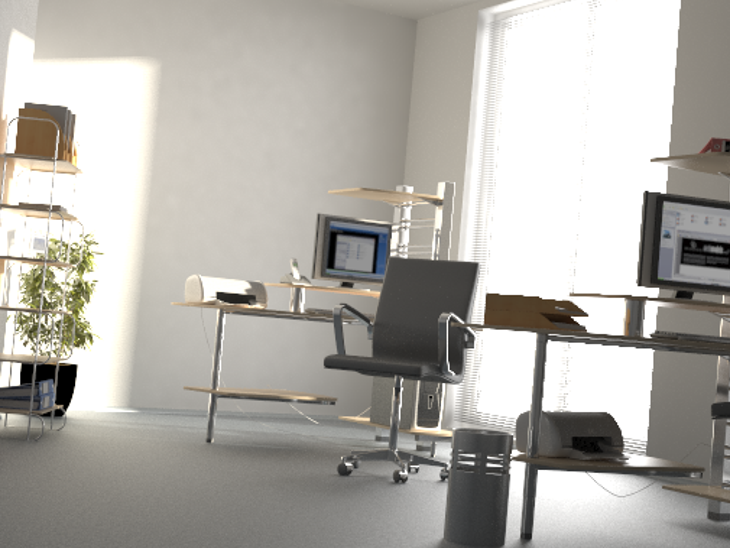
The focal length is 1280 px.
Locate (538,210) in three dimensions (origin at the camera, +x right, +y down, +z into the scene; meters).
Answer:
(1.13, -0.42, 8.34)

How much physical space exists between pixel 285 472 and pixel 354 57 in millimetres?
4249

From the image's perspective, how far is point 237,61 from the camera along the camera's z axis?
882cm

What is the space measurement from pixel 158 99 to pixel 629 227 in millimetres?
3245

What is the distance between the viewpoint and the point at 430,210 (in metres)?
9.14

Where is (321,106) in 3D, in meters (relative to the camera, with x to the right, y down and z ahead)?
(-0.31, -1.19, 9.14)

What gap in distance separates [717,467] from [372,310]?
4.27 metres

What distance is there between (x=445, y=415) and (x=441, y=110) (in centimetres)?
217

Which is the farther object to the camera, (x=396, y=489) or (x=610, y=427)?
(x=396, y=489)

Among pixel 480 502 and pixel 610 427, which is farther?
pixel 610 427

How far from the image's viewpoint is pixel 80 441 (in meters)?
6.39

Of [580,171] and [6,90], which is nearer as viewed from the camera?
[6,90]

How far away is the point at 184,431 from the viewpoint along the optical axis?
7378 millimetres

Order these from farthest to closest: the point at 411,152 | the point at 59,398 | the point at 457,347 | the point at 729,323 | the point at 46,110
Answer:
1. the point at 411,152
2. the point at 59,398
3. the point at 46,110
4. the point at 457,347
5. the point at 729,323

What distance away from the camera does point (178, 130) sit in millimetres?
8608

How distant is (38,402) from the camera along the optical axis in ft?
21.1

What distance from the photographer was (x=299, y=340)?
907 centimetres

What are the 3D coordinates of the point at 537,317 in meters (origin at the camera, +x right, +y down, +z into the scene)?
(0.61, 0.15, 4.53)

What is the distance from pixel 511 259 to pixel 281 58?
7.16ft

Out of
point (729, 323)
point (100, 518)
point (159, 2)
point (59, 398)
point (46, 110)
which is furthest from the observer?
point (159, 2)

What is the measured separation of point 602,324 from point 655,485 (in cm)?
137

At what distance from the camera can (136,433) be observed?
706 centimetres

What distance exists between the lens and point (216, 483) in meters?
5.24
